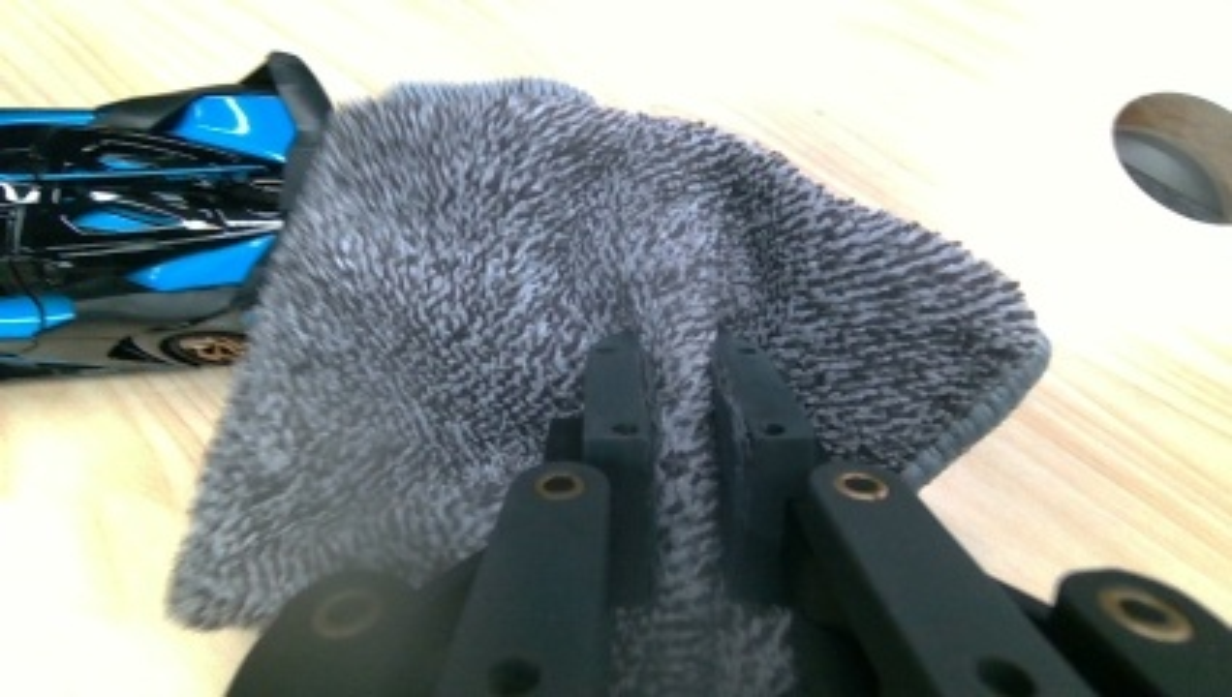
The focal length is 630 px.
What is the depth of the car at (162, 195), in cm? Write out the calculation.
Physical size ≈ 6.4 cm
Opposite edges: (157, 97), (172, 364)
Size in the image = √((172 − 157)² + (364 − 97)²) = 267 px
Depth = focal length × physical size / size in the image = 630 × 6.4 / 267 = 15.1 cm
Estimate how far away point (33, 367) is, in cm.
14.6
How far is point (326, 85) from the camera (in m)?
0.188
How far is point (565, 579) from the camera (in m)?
0.056
